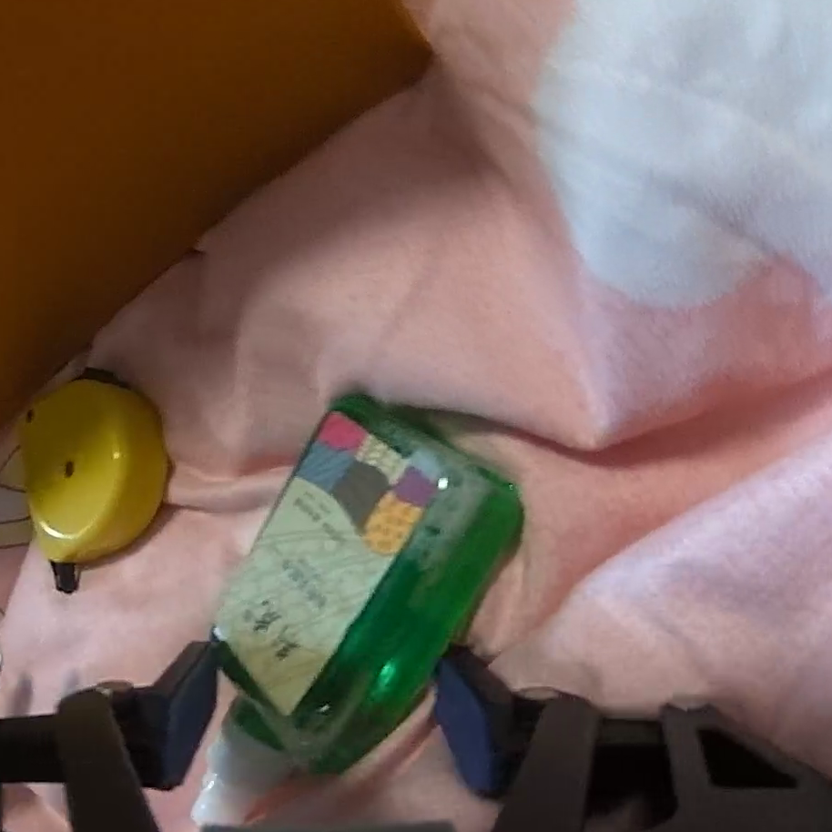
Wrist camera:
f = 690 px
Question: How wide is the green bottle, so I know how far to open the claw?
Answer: 4.9 centimeters

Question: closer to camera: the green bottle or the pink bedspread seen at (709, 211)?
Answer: The pink bedspread is closer to the camera.

